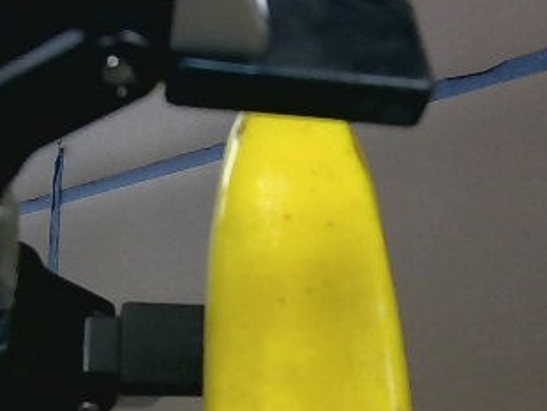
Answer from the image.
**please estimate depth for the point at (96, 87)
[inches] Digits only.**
5.8

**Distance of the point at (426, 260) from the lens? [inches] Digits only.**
14.9

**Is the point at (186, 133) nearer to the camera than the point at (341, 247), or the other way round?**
point at (341, 247)

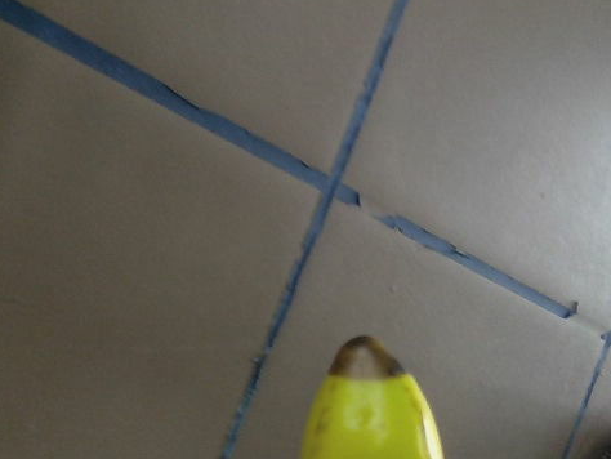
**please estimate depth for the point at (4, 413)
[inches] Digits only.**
11.0

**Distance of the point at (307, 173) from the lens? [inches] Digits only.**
13.7

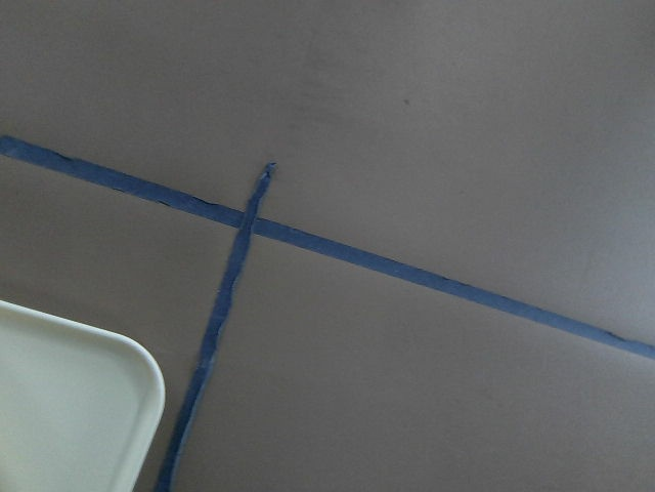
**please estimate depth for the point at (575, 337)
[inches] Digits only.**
14.8

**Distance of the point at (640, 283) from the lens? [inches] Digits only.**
15.9

